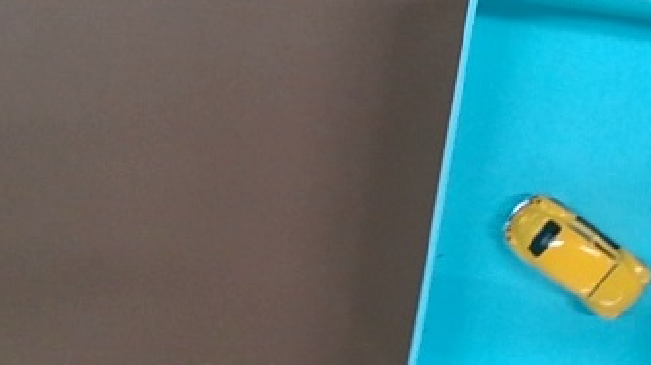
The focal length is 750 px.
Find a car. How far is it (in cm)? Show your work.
Pixel: (556, 241)
Endpoints: (514, 211), (637, 300)
Apparent span = √((637 - 514)² + (300 - 211)²) = 152 px
Real span ≈ 10.3 cm
Depth = focal length × real span / apparent span = 750 × 10.3 / 152 = 50.8 cm
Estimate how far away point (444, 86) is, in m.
0.50
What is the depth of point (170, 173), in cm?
53.1
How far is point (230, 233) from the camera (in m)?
0.54
